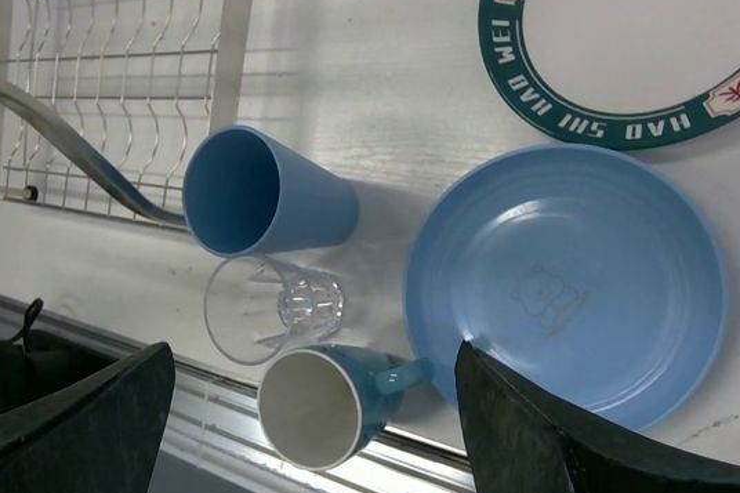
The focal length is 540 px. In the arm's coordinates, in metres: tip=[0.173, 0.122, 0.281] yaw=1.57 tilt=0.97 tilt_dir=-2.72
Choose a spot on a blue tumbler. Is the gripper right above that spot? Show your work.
Blue tumbler: at (265, 196)
Spot straight below the gripper: (531, 308)
Offset right in the picture ≈ -0.191 m
Offset up in the picture ≈ 0.086 m
Picture right, in the arm's axes = (cos(yaw), sin(yaw)) = (cos(1.57), sin(1.57)) = (0.001, 1.000)
Picture up, in the arm's axes = (-sin(yaw), cos(yaw)) = (-1.000, 0.001)
Move = offset right · picture right + offset up · picture up = -0.191 · (0.001, 1.000) + 0.086 · (-1.000, 0.001) = (-0.086, -0.191) m
Target = tip + move = (0.173, 0.122) + (-0.086, -0.191) = (0.087, -0.069) m
Distance to move = √((-0.086)² + (-0.191)²) = 0.209 m
Lined up (within 0.02 m)? 0.209 ≥ 0.02, so no
